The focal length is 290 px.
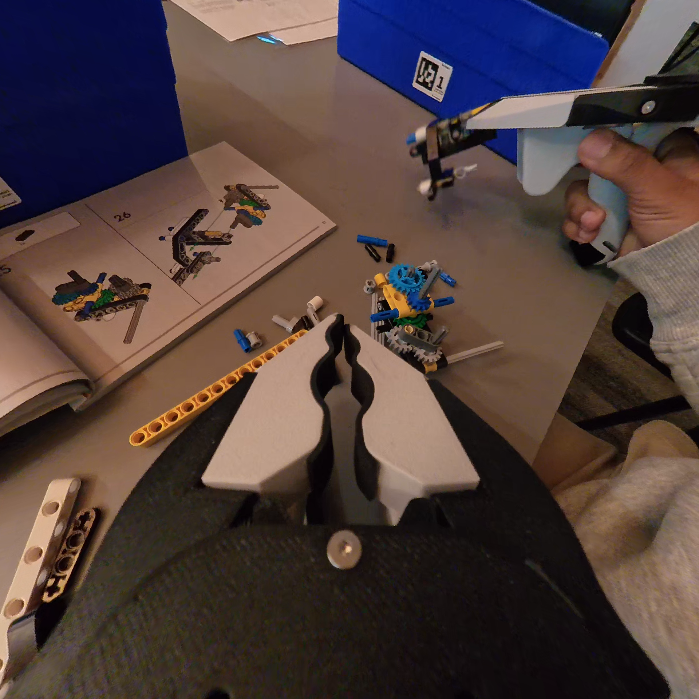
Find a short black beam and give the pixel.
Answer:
(70,552)

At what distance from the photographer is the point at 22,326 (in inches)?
5.42

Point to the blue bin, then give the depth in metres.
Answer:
[473,49], 0.276 metres

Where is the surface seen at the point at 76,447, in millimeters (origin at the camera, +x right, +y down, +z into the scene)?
(-129, 46, 139)

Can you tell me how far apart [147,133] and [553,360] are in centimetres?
32.5

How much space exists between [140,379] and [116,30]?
0.184 m

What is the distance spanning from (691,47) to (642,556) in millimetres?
5420

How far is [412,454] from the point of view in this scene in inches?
2.78

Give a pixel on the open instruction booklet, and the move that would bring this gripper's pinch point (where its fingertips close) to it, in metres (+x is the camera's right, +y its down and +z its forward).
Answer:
(151, 264), offset (-0.124, -0.039, 0.032)

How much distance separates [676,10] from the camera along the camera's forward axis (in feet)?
0.766

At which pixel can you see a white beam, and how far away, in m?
[34, 560], 0.117 m

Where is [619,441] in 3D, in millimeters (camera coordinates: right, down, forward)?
(904, 307, 983)

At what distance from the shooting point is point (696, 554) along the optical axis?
0.392ft

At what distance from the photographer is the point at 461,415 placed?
0.081 metres

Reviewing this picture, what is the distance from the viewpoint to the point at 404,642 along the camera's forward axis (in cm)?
4.1

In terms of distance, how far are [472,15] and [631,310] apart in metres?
0.301

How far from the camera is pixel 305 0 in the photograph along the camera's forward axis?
41.4 cm

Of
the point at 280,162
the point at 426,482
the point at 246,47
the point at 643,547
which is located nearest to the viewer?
the point at 426,482

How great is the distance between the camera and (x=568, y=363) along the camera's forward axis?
0.213 meters

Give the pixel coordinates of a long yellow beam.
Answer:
(212, 393)

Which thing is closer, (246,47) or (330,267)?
(330,267)
